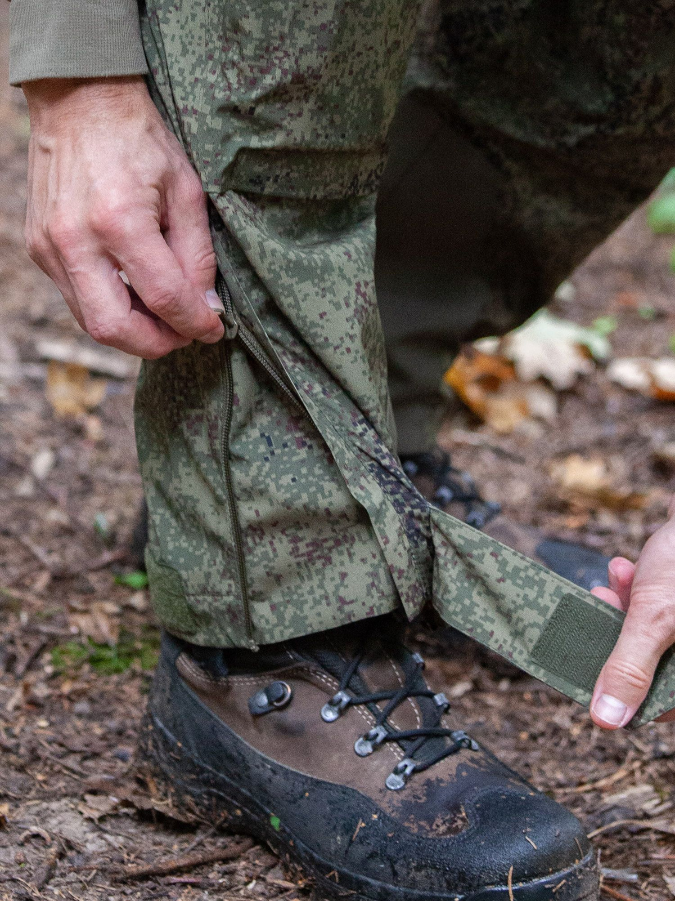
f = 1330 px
Query: Looking at this photo, what's the depth of the twig located at (180, 862)? Report lengths in m. A rough figure will do. Use a full sentence.
Result: The distance between the lens and the twig located at (180, 862) is 0.64 metres.
Query: Of the hiking boot located at (499, 525) and the black shoelace located at (394, 734), which has the smaller depth? Use a full sentence.
Result: When the hiking boot located at (499, 525) and the black shoelace located at (394, 734) are compared by distance to the camera, the closer is the black shoelace.
Query: camera to the boot tongue located at (377, 671) distance pls
Report lengths in m. A rough figure will do. Use a full sentence.
Result: In camera coordinates, the boot tongue located at (377, 671) has a depth of 0.66 metres.
